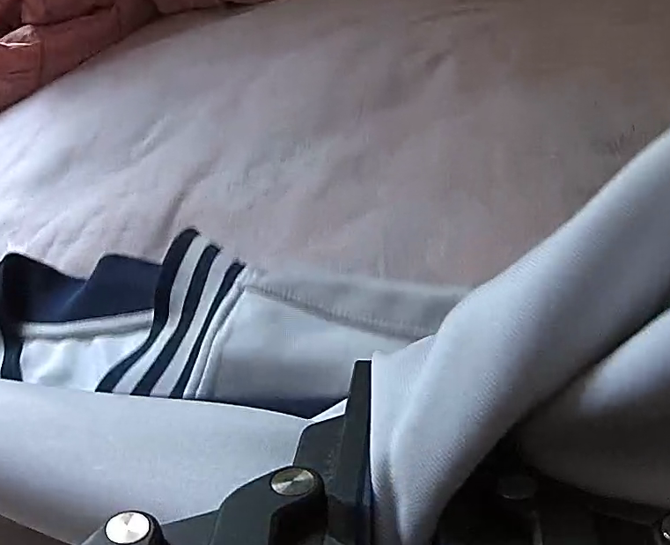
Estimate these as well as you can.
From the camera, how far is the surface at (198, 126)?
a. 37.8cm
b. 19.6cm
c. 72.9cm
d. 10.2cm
a. 37.8cm
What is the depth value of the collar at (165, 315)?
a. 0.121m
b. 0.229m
b. 0.229m
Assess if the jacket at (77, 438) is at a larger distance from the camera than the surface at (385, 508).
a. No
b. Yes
b. Yes
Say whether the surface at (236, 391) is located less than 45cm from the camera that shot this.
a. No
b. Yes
b. Yes
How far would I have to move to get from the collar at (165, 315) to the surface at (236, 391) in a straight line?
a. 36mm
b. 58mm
b. 58mm
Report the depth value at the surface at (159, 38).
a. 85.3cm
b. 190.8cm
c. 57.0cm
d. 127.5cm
c. 57.0cm
